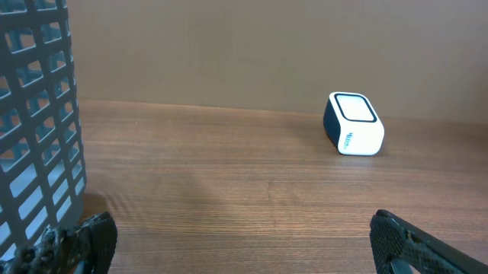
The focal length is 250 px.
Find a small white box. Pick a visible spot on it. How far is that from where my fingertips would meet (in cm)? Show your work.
Where the fingertips would meet: pixel (242, 225), depth ~ 9.5 cm
Small white box: pixel (354, 129), depth ~ 46.0 cm
Ahead = object depth - fingertip depth = 46.0 - 9.5 = 36.5 cm
Right of the fingertips ~ 20.5 cm
Down from the fingertips ~ -4.8 cm
Straight-line distance = sqrt(ahead**2 + right**2 + down**2) = sqrt(36.5**2 + 20.5**2 + (-4.8)**2) = 42.1 cm
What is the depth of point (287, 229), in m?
0.311
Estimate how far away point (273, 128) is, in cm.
54.9
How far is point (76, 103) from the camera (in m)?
0.250
